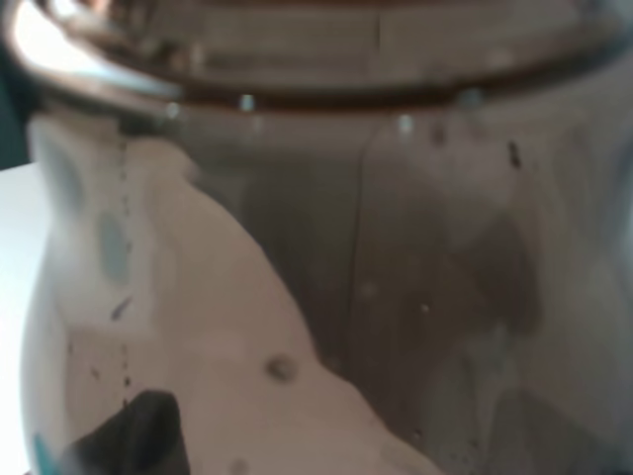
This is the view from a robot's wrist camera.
Q1. Estimate how far from the lens point column 35, row 246 is. (in cm)
A1. 45.5 centimeters

